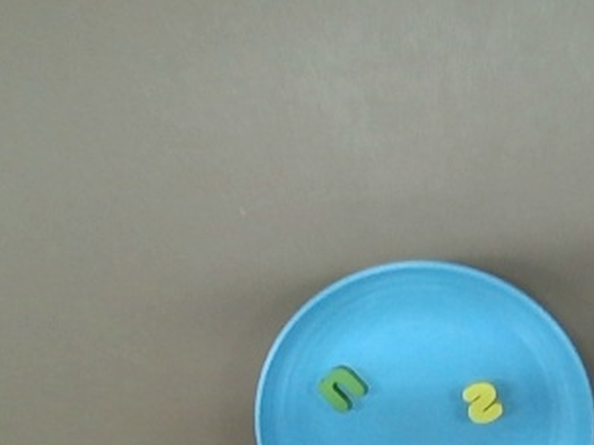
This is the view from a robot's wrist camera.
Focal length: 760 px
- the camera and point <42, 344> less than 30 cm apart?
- No
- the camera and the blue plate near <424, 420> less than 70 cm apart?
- Yes
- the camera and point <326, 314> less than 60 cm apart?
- Yes
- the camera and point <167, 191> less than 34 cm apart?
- No
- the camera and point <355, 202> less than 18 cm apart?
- No
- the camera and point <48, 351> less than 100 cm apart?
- Yes
